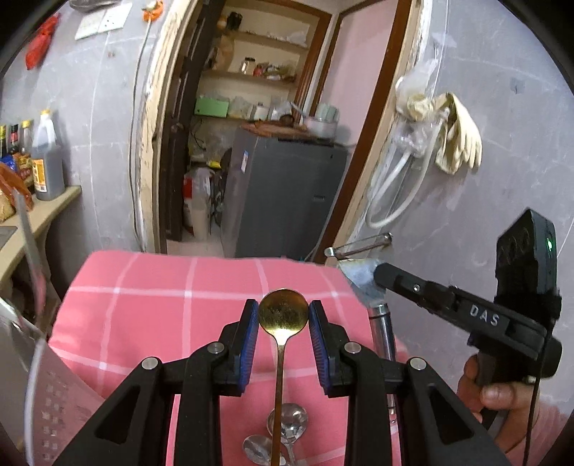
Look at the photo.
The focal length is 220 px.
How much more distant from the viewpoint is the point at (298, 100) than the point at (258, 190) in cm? 48.4 centimetres
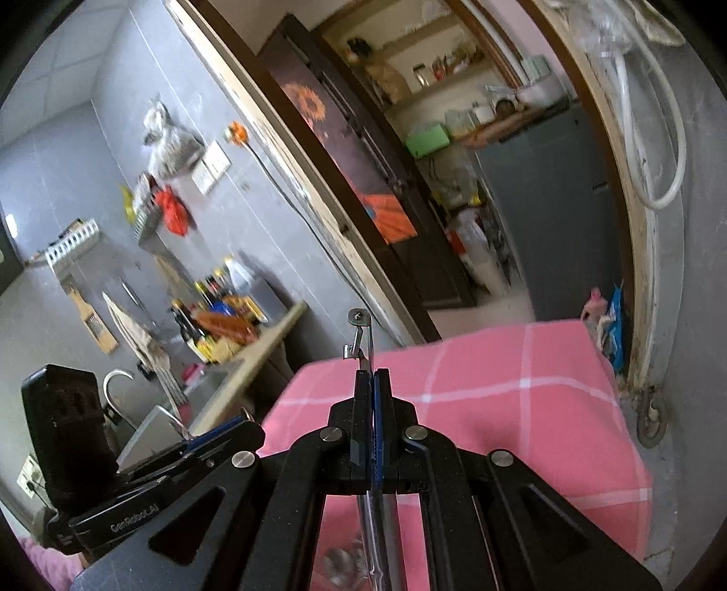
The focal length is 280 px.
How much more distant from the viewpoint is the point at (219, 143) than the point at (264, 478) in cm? 52.6 centimetres
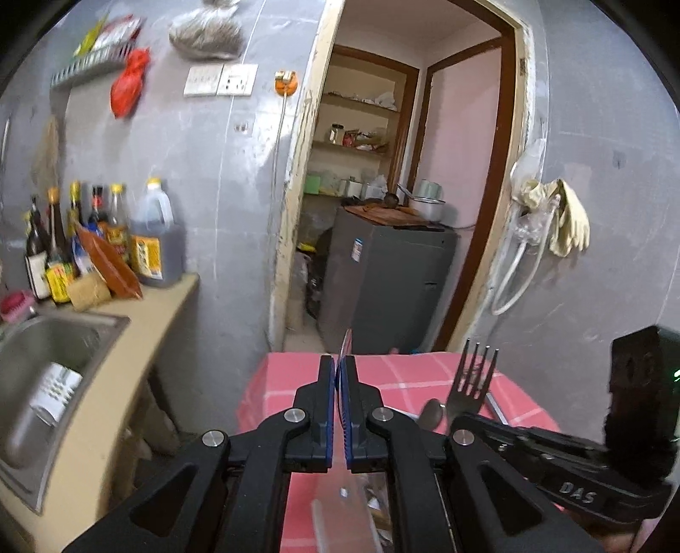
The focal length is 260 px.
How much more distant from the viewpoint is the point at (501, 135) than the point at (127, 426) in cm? 45.7 centimetres
